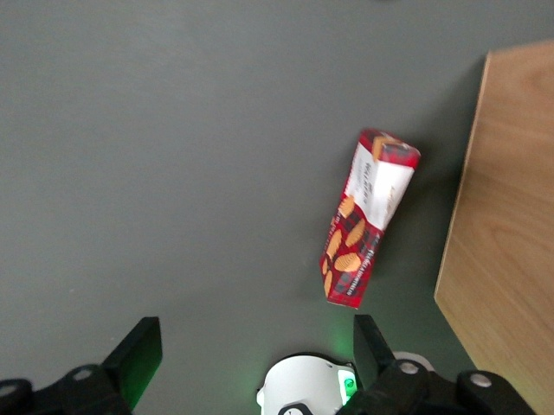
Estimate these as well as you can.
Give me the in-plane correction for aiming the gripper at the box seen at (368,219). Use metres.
0.115 m to the right, 0.007 m up.

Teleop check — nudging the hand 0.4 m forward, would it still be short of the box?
Nope.

